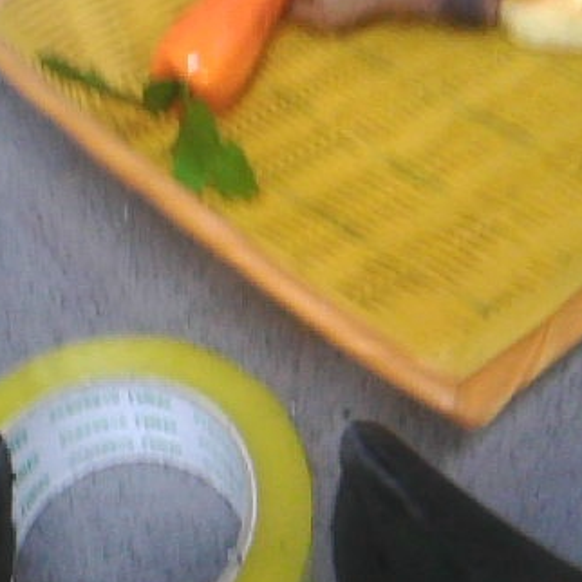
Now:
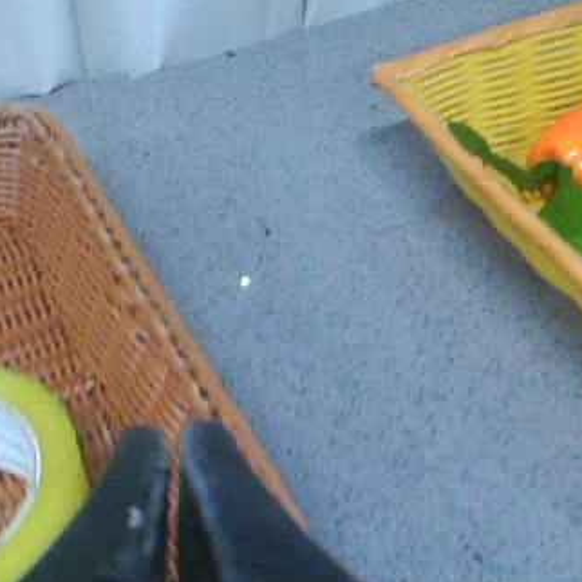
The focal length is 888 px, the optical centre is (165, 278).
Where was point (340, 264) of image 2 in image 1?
out of view
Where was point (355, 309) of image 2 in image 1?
out of view
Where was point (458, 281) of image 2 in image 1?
[97, 243]
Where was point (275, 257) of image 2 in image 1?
out of view
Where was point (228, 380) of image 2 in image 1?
out of view
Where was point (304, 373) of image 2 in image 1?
out of view
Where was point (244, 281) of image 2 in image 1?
out of view
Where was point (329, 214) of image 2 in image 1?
out of view
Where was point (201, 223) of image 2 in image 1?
out of view
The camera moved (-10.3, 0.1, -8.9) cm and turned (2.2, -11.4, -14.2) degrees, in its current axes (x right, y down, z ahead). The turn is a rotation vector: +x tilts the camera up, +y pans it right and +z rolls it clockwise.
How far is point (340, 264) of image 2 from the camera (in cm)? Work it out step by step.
Same point in image 1: out of view, so can't triangulate
Estimated depth ≈ 47.6 cm
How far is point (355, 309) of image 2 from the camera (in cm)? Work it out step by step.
Same point in image 1: out of view, so can't triangulate
Estimated depth ≈ 45.2 cm
